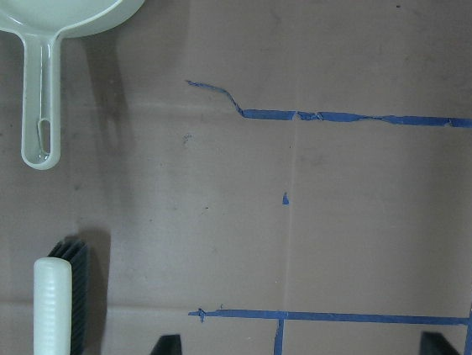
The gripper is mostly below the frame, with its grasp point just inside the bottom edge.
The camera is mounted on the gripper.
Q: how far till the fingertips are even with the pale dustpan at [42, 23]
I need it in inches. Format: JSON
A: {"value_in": 11.0}
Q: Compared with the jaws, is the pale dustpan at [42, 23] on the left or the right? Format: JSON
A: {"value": "left"}
